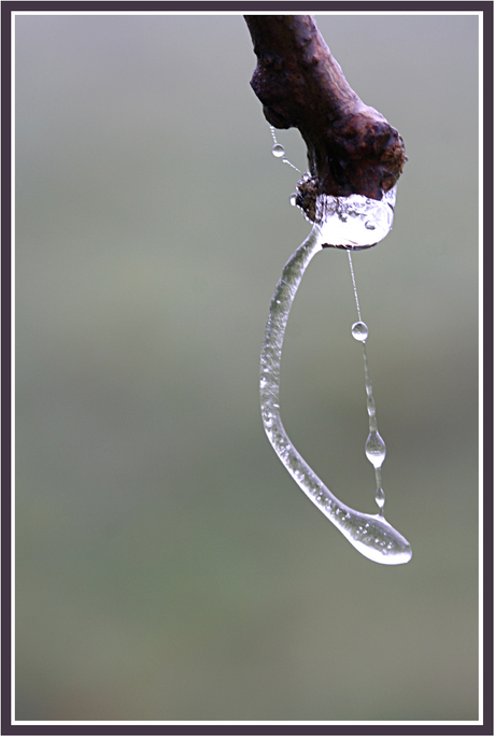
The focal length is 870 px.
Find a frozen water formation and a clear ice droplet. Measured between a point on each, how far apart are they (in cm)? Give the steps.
Frozen water formation: pixel (309, 482), depth ≈ 8.1 cm
Clear ice droplet: pixel (354, 220), depth ≈ 7.1 cm
Offset in the image plane ≈ 2.3 cm
Depth offset = 8.1 − 7.1 = 1.0 cm
Total distance = √(offset in the image plane² + depth offset²) = √(2.3² + 1.0²) = 2.5 cm
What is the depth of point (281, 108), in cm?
6.7
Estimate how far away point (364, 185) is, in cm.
6.9
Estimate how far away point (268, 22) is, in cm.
6.3
